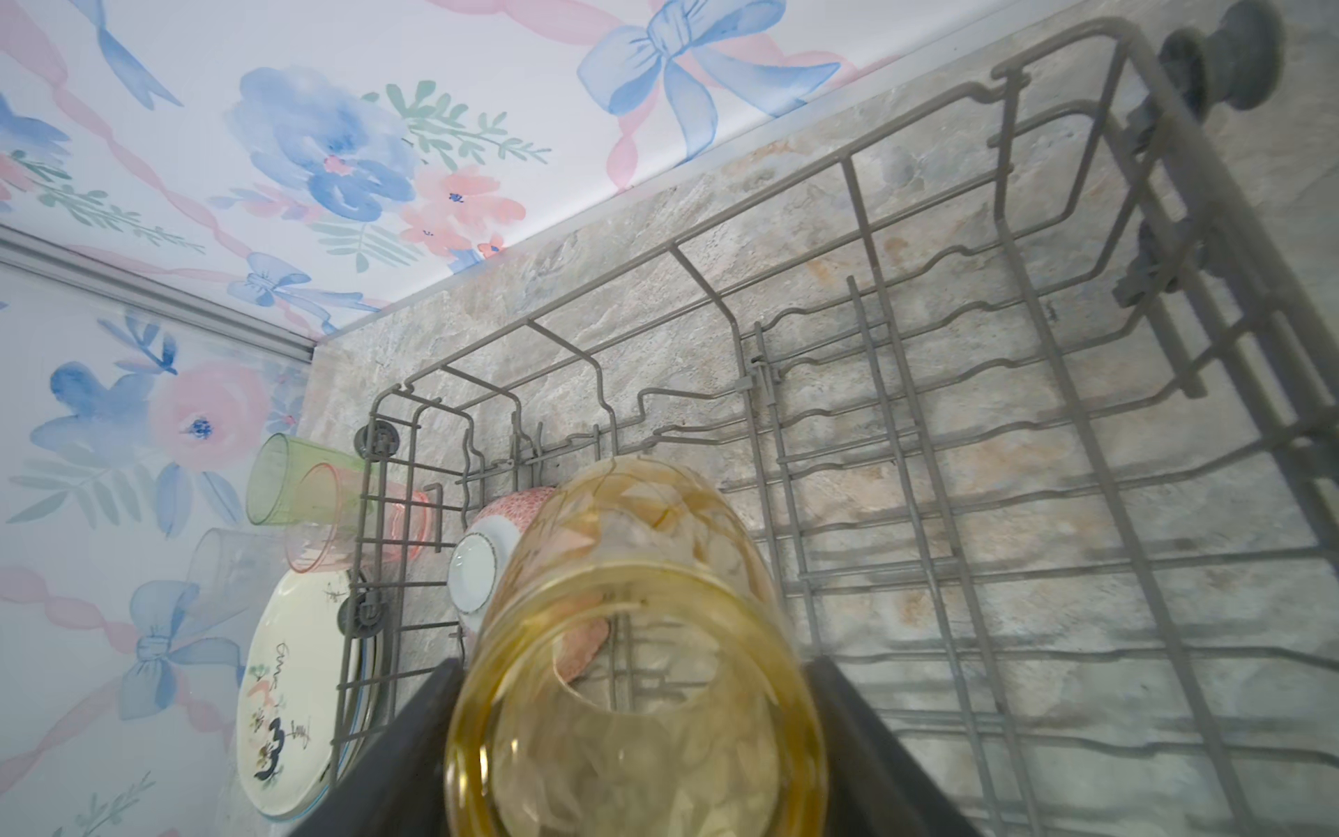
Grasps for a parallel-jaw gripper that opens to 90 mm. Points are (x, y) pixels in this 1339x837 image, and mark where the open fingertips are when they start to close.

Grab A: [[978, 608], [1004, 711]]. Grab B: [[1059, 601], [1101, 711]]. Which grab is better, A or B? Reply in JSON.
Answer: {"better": "B", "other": "misses"}

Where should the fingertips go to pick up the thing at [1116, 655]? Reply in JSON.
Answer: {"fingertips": [[1066, 618], [1093, 693]]}

